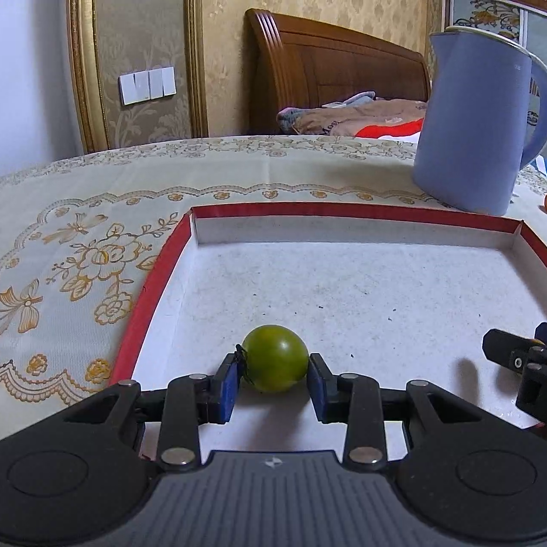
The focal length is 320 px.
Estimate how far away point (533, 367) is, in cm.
10.4
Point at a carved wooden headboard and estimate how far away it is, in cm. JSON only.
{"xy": [310, 64], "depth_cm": 106.4}
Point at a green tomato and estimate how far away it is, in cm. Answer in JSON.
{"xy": [276, 354], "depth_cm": 13.9}
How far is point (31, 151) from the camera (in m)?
0.64
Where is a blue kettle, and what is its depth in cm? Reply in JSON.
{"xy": [471, 153], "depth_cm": 30.3}
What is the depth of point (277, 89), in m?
0.97
